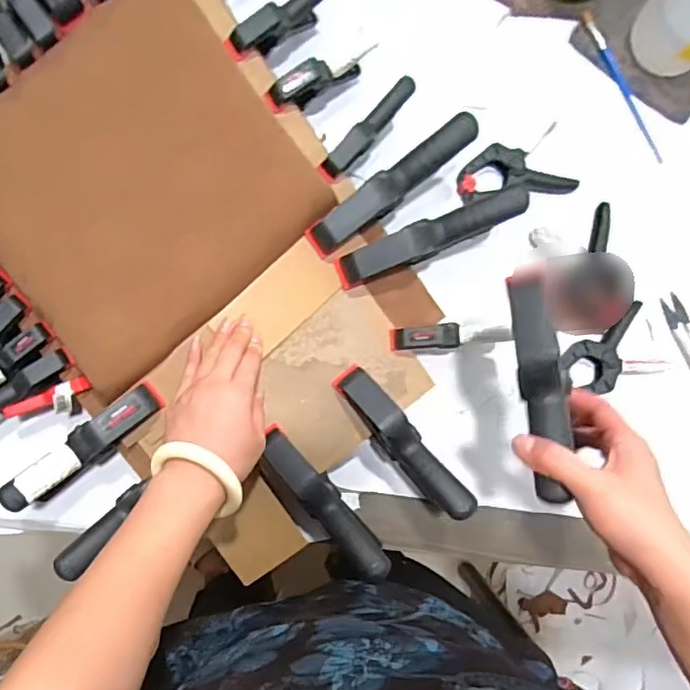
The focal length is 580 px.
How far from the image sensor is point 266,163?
0.554 m

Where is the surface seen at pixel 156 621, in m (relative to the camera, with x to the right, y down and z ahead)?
(-0.126, 0.185, 0.351)

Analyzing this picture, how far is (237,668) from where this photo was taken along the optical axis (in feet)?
1.059

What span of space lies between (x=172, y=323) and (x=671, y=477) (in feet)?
1.795

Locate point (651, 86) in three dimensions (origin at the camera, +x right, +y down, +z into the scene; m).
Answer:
(0.300, -0.252, 0.706)

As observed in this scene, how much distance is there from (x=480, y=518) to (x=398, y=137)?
40.5cm

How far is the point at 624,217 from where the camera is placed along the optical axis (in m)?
0.682

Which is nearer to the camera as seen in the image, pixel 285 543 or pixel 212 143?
pixel 212 143

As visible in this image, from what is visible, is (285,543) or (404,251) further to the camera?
(285,543)

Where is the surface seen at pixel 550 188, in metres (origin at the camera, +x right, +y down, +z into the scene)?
(0.198, -0.151, 0.669)

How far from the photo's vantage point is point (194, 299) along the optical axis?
1.766ft

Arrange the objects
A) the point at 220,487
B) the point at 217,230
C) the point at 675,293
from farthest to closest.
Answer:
the point at 675,293 > the point at 217,230 > the point at 220,487

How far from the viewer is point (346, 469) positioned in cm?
60.9

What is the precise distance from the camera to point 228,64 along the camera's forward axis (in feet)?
1.809

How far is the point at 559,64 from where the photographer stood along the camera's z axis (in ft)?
2.250

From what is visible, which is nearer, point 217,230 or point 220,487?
point 220,487

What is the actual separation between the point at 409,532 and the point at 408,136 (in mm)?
408

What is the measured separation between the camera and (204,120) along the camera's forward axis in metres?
0.543

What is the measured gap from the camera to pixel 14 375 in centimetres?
52.1

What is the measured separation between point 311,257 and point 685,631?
0.406 m

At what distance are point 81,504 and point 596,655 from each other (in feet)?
4.397

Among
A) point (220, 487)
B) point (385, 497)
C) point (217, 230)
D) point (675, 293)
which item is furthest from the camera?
point (675, 293)

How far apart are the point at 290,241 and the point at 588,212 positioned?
31.5 cm
